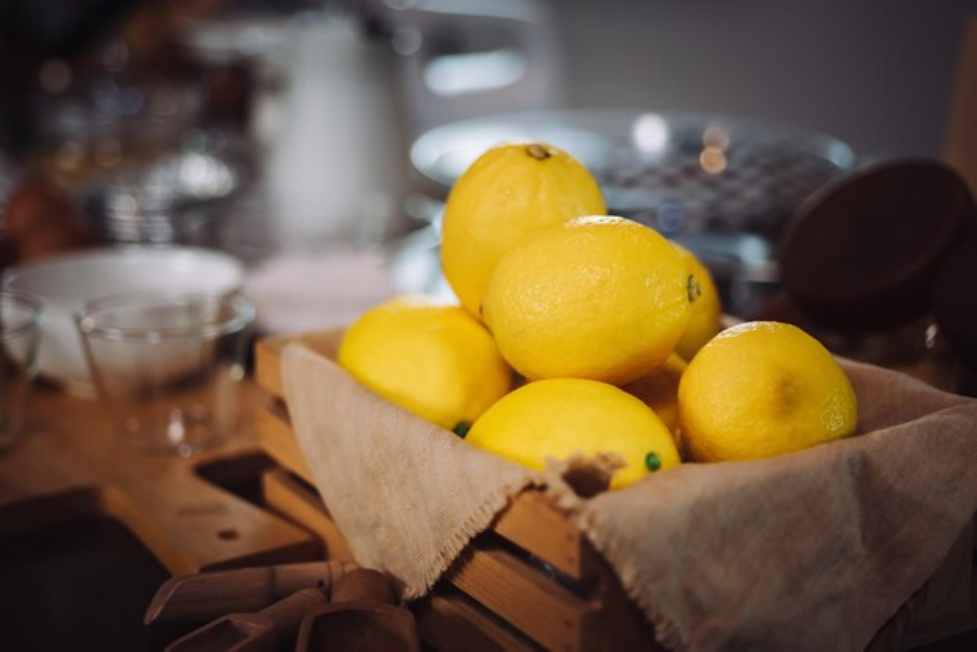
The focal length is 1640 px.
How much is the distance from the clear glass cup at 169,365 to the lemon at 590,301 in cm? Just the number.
28.5

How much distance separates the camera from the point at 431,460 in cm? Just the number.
58.8

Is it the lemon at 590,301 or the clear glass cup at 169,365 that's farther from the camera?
clear glass cup

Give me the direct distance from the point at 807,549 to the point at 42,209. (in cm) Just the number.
61.7

